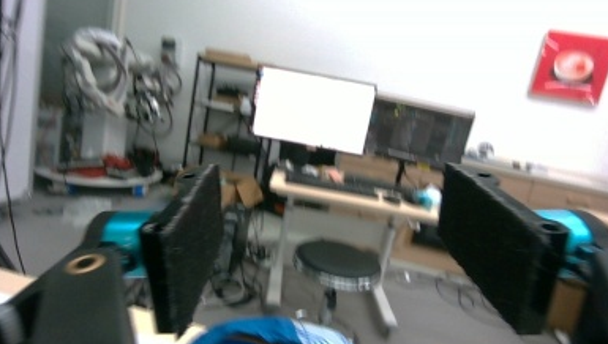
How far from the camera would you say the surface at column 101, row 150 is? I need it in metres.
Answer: 2.811 m
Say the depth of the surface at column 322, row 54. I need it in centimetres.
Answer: 301.2 cm
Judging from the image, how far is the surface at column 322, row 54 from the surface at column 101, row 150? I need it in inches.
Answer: 80.8 in
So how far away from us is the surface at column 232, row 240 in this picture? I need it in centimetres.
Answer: 180.7 cm
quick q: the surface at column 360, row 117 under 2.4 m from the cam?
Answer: Yes
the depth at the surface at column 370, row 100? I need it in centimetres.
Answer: 176.5 cm
